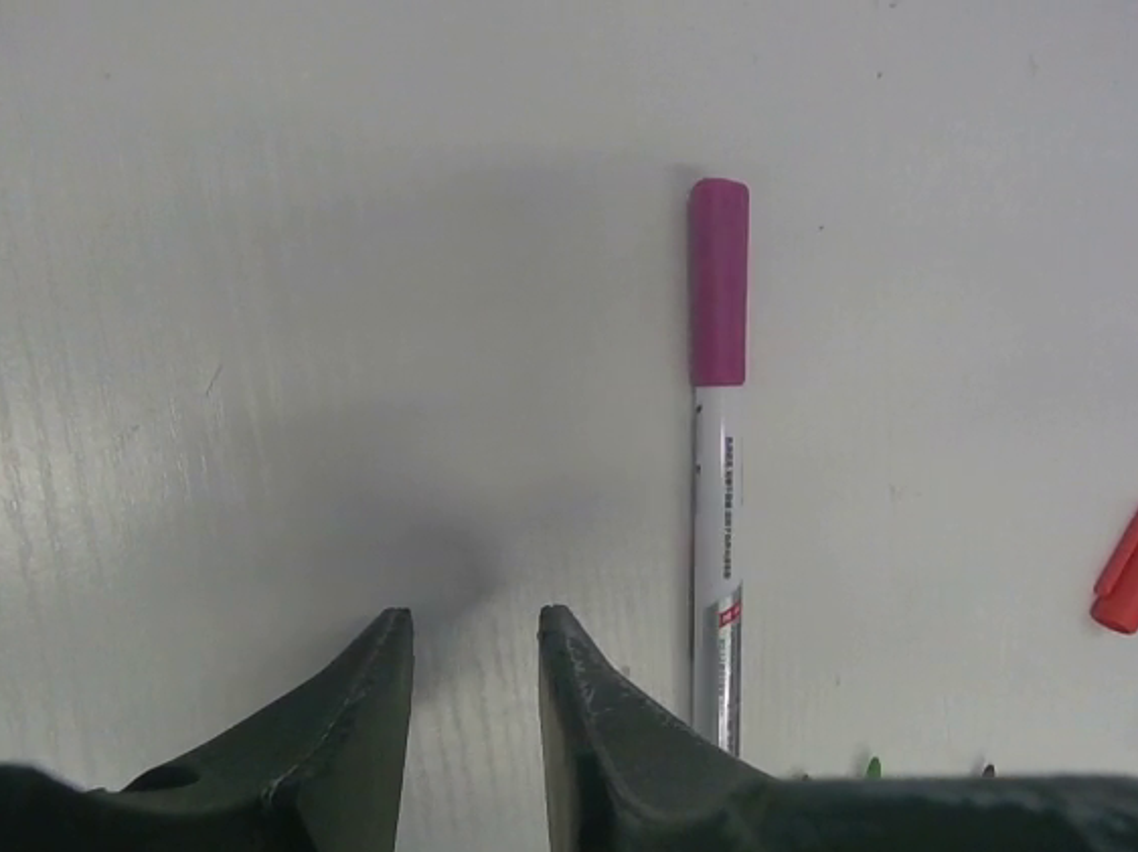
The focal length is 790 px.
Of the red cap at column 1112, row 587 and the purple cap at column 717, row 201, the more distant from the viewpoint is the red cap.
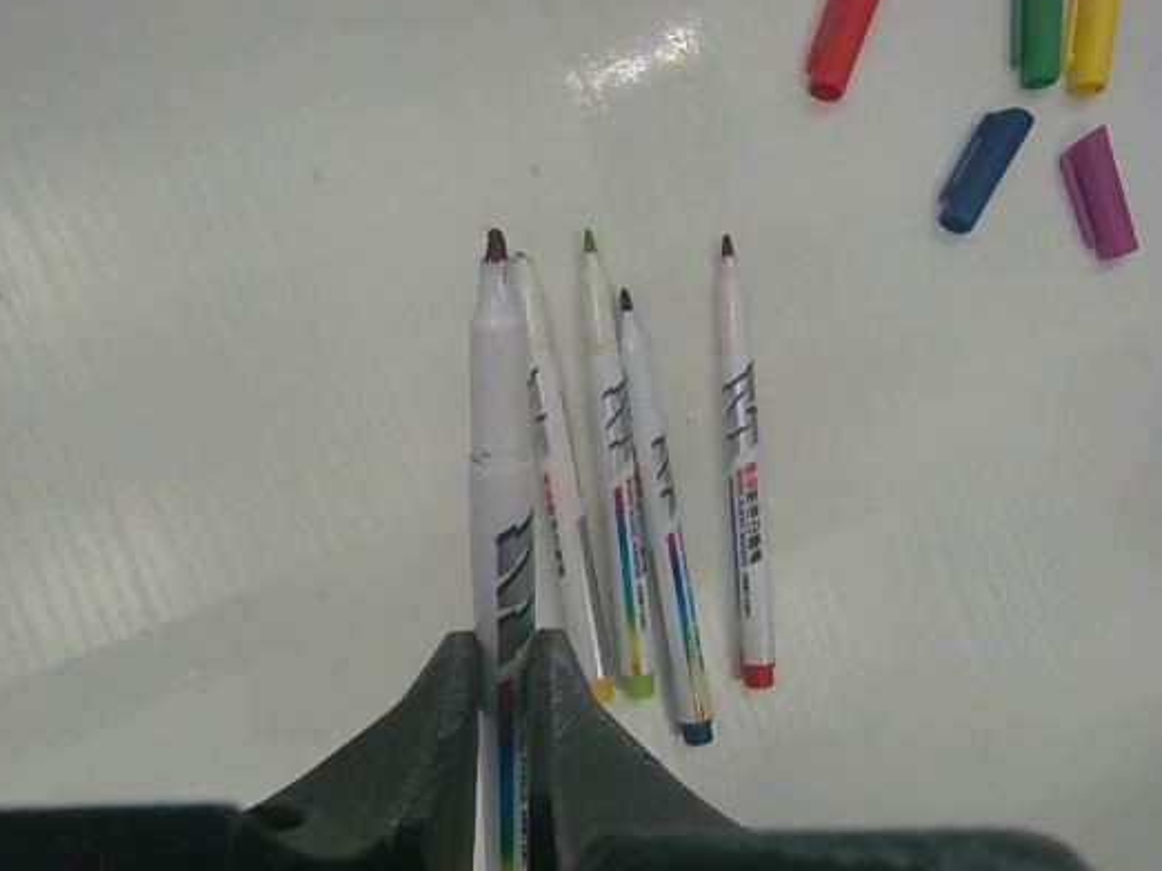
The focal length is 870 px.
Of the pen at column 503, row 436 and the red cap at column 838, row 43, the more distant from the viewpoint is the red cap.
